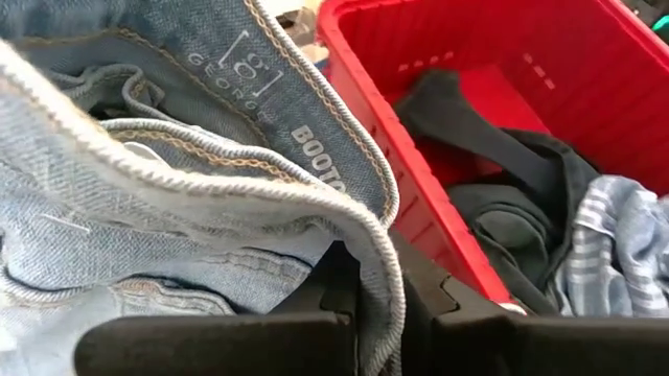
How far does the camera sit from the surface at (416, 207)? 36.4 cm or so.
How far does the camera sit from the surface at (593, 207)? 37.1 cm or so.
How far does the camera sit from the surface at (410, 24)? 47.8 cm or so.
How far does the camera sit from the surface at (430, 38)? 52.4 cm or so.
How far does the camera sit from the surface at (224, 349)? 3.4 cm or so.
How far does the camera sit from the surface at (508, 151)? 45.3 cm or so.
